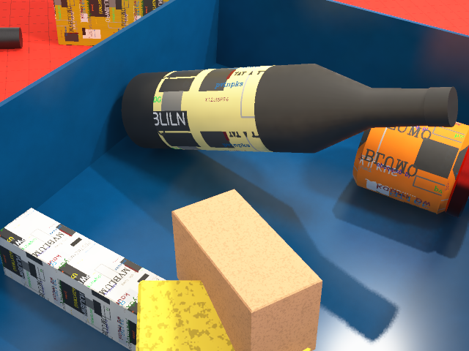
| the box at pixel (248, 274) range from camera (centimeters) | 35 |
| viewer distance to the bottle at pixel (271, 108) (centimeters) | 51 |
| true distance the bottle at pixel (271, 108) to the box at pixel (248, 274) (centimeters) | 19 |
| range to the jar at pixel (417, 166) (centimeters) | 55 |
| the point at (81, 9) z-depth (centimeters) | 78 |
